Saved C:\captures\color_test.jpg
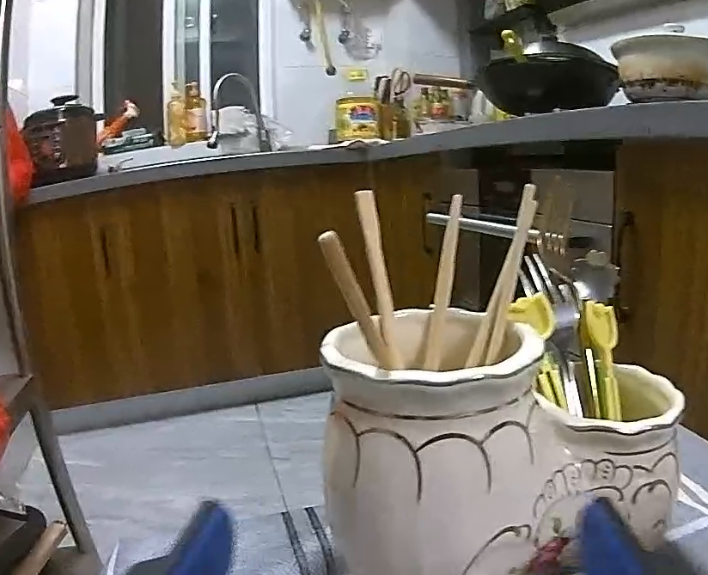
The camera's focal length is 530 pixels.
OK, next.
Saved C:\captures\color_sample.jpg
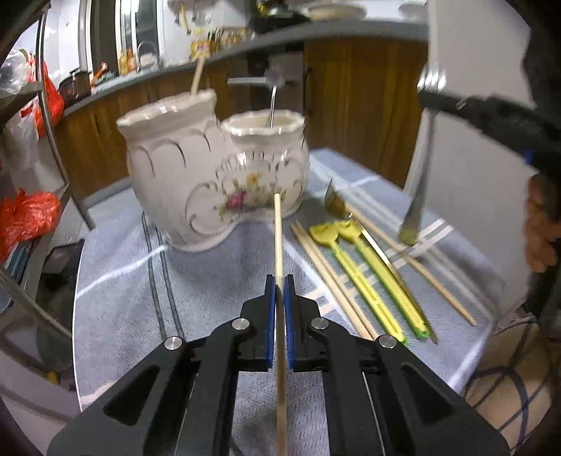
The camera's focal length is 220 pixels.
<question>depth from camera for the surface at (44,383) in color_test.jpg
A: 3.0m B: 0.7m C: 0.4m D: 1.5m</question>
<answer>D</answer>
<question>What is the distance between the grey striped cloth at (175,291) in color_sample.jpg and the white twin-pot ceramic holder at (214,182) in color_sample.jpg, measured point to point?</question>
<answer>0.1m</answer>
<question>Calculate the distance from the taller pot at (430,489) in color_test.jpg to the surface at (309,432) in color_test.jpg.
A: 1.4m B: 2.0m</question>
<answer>A</answer>
